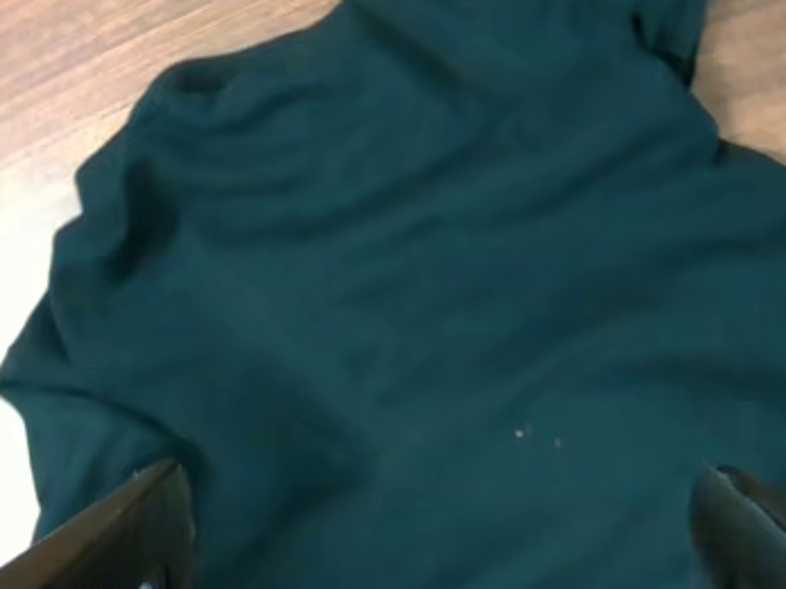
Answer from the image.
- how much to nudge the hand left or right for the black fabric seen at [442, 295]
Tell me briefly.
- For the black fabric: 0.9cm to the left.
- Still short of the black fabric after the jaws advance 10cm straight ahead?
- yes
